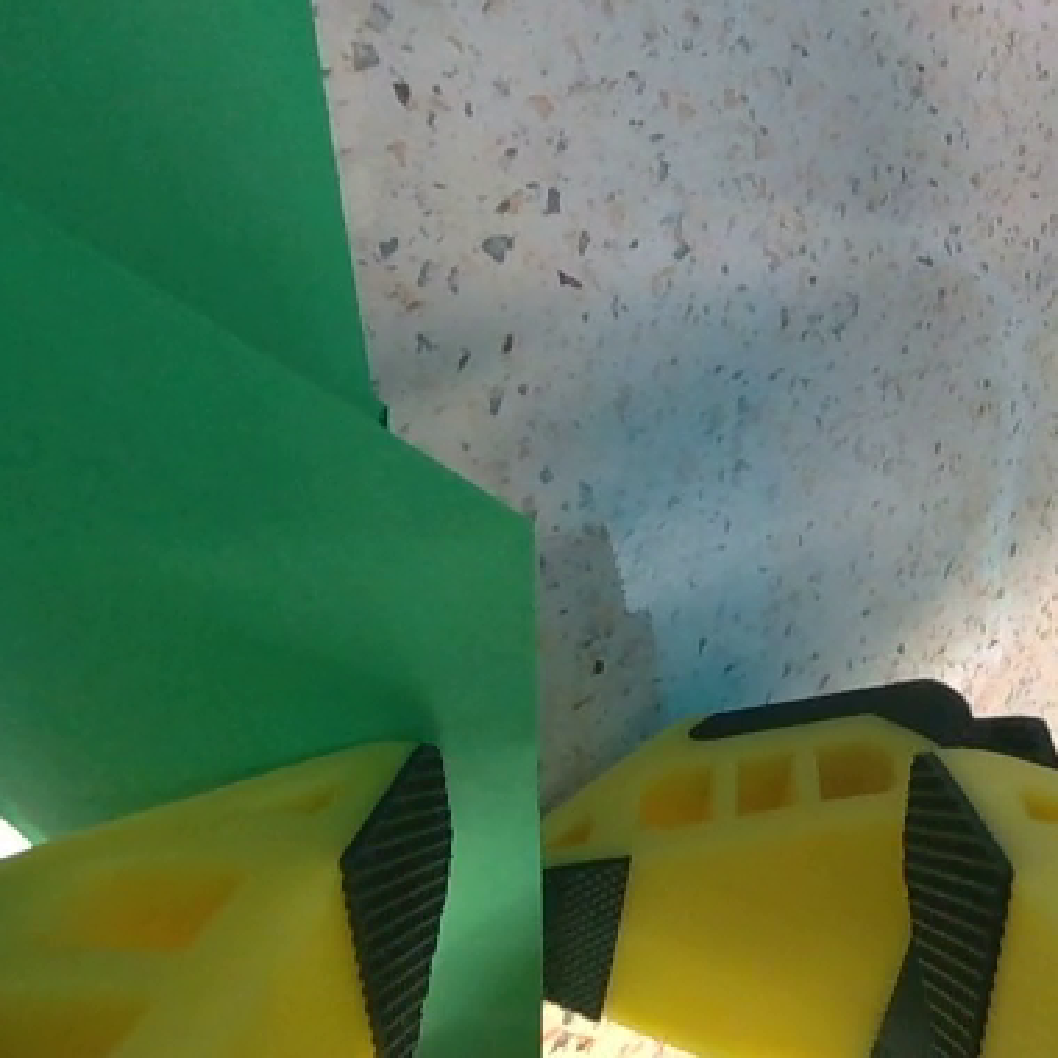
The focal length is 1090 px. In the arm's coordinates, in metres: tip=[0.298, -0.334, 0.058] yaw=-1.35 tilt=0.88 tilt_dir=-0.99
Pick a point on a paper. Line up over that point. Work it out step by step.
Paper: at (101, 513)
Spot straight below the gripper: (555, 737)
Gap right in the image ≈ -0.036 m
Gap up in the image ≈ 0.028 m
Image right, in the arm's axes = (cos(yaw), sin(yaw)) = (cos(-1.35), sin(-1.35)) = (0.219, -0.976)
Image up, in the arm's axes = (-sin(yaw), cos(yaw)) = (0.976, 0.219)
Move = gap right * image right + gap up * image up = -0.036 * (0.219, -0.976) + 0.028 * (0.976, 0.219) = (0.019, 0.041) m
New position = tip + move = (0.298, -0.334) + (0.019, 0.041) = (0.317, -0.293) m
Distance to move = sqrt(0.019^2 + 0.041^2) = 0.045 m
Lined up already (within 0.02 m)? 0.045 >= 0.02, so no
